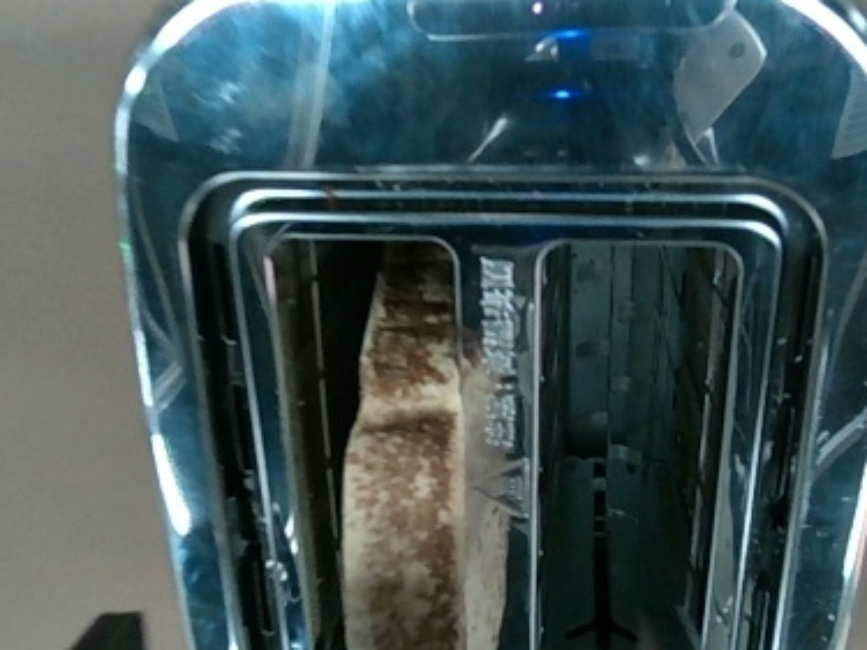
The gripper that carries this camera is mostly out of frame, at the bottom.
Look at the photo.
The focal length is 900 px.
I need to point straight at the toaster. How much left/right, how much up/down? (Unit: mm)
40 to the right; 94 up

